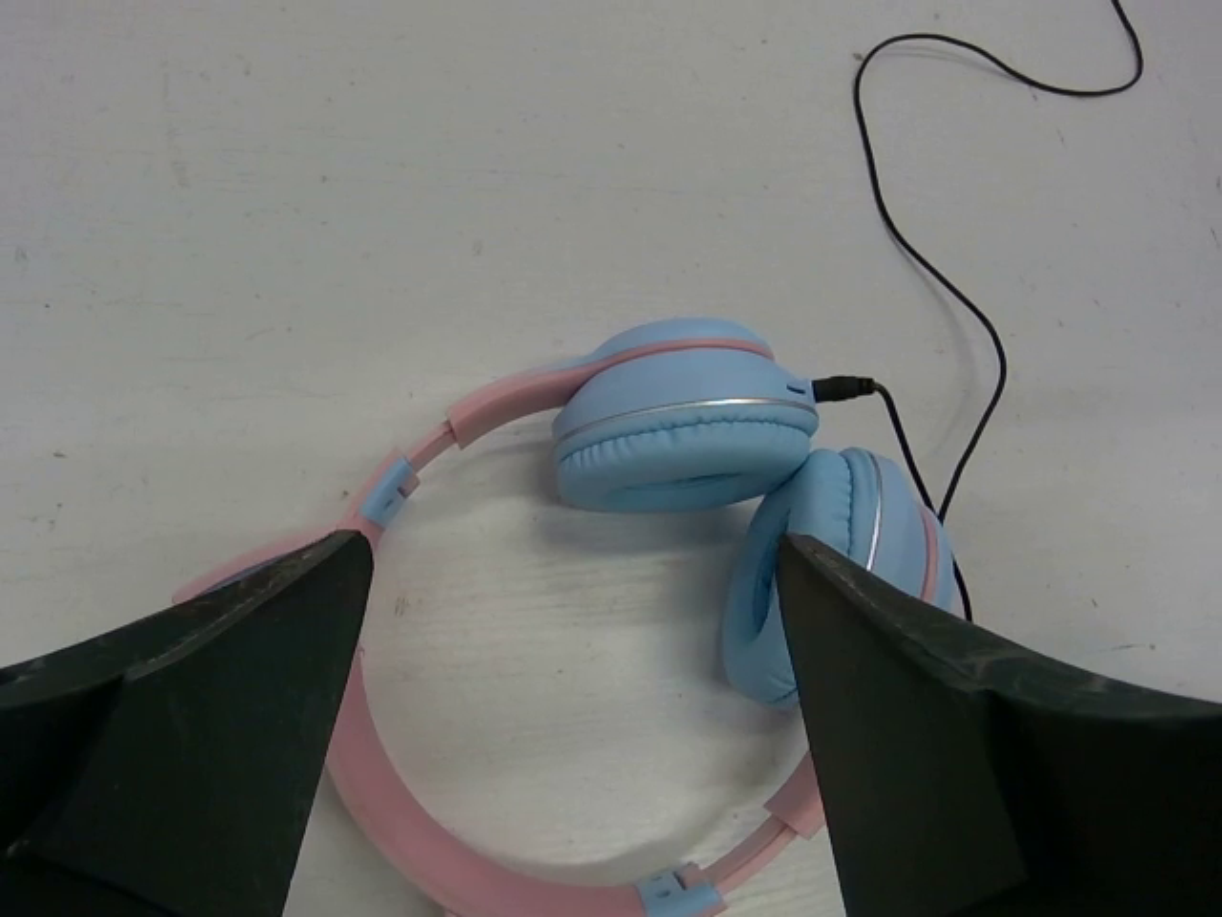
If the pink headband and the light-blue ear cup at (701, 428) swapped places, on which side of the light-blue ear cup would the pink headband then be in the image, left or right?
right
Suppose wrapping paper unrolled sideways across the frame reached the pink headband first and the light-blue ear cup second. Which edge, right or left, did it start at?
left
